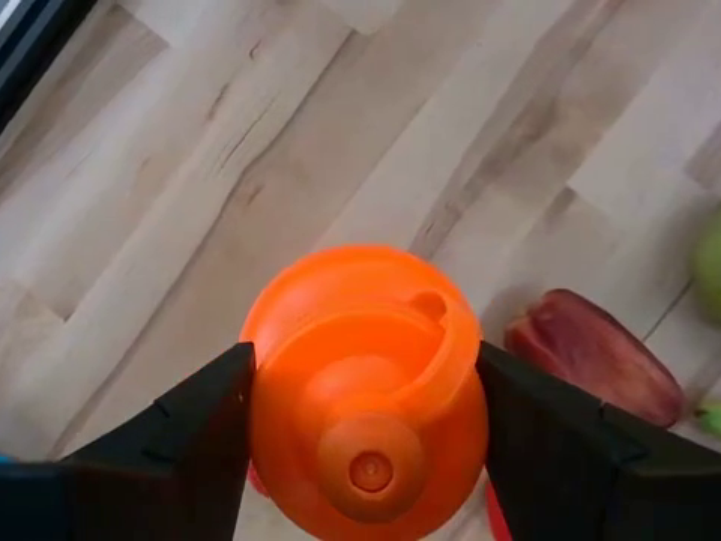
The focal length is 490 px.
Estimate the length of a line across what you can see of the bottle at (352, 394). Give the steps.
Actual size ≈ 4.3 cm
Edges: (250, 400), (481, 387)
Apparent size = sqrt((481 - 250)^2 + (400 - 387)^2) = 231 px
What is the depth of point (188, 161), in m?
0.275
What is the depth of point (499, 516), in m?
0.256
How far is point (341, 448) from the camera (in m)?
0.076
